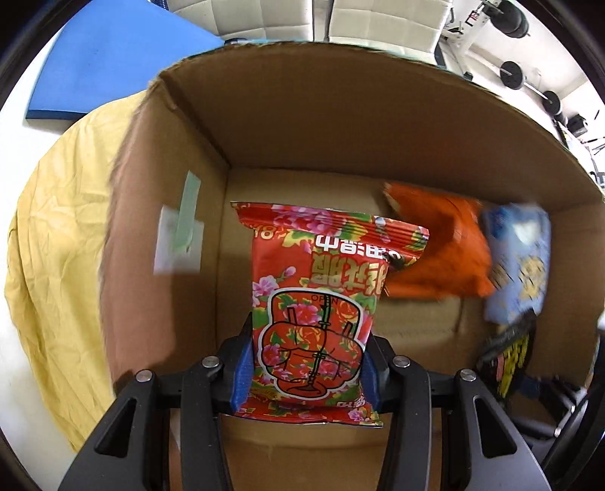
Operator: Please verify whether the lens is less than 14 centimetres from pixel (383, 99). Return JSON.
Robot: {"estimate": true}
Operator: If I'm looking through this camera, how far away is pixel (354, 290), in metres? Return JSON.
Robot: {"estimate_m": 0.081}
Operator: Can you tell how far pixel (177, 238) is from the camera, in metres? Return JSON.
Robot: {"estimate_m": 0.103}
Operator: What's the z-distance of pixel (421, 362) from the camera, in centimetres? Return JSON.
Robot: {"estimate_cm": 15.6}
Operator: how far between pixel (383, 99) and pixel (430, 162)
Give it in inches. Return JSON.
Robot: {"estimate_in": 2.4}
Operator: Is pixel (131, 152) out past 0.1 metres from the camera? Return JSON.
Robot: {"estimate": false}
